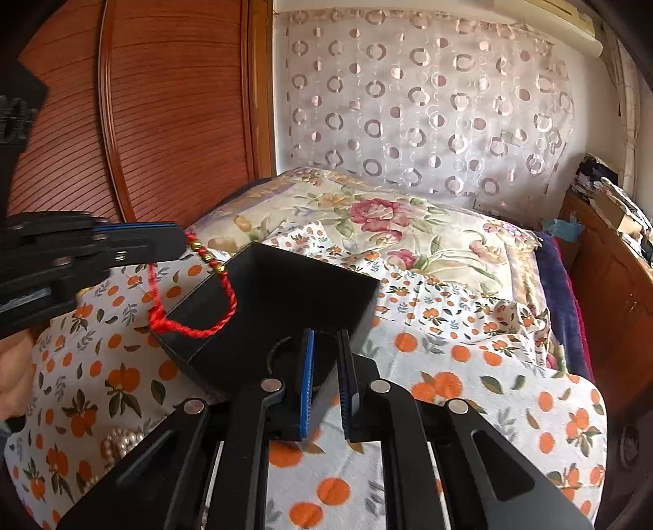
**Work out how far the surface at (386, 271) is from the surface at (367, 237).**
7.8 inches.

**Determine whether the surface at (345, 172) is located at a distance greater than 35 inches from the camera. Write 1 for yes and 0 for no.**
1

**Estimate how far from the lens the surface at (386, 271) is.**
27.9 inches.

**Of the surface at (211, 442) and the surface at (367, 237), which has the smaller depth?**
The surface at (211, 442).

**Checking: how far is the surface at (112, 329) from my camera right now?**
8.2 inches.

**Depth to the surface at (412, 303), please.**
23.9 inches.

